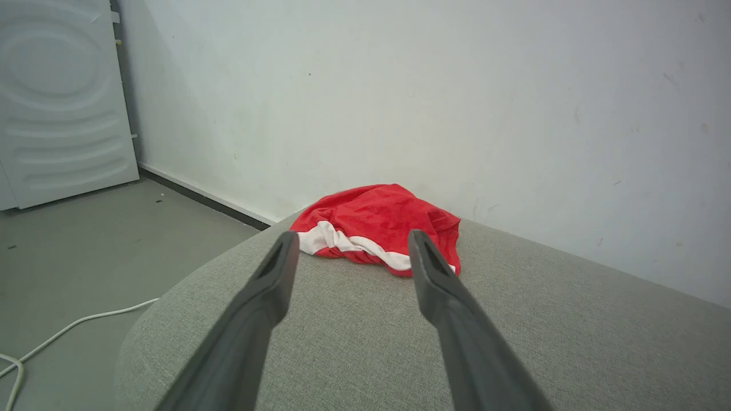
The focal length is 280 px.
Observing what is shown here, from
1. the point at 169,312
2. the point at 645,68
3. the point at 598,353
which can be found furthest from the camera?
the point at 645,68

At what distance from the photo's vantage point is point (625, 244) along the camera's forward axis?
1.846ft

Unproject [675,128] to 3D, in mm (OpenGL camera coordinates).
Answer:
(554, 125, -466)

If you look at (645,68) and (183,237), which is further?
(183,237)

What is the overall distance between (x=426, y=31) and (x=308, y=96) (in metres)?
0.363

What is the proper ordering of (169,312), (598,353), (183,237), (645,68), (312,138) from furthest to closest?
(183,237) > (312,138) > (645,68) > (169,312) > (598,353)

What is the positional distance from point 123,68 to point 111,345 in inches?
47.05

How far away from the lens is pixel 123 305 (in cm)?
71.7

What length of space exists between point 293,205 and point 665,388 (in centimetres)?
92.4

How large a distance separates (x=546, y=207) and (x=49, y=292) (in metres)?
1.272

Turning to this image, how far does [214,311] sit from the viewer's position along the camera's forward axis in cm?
29.5

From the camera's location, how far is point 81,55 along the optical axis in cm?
98.9

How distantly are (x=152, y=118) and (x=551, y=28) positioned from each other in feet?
4.829

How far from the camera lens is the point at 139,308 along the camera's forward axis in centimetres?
71.2

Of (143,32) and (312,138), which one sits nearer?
(312,138)

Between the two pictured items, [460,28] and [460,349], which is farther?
[460,28]

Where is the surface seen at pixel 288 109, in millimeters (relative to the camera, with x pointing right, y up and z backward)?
(-225, 270, -854)

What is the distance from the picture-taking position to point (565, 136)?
0.552 m

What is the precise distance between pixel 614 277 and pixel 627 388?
22.9 centimetres

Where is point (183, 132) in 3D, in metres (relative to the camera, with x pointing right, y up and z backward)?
(-0.738, 0.273, -1.149)

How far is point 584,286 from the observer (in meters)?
0.373

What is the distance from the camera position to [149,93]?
117.3 cm

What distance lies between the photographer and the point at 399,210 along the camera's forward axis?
1.300 feet
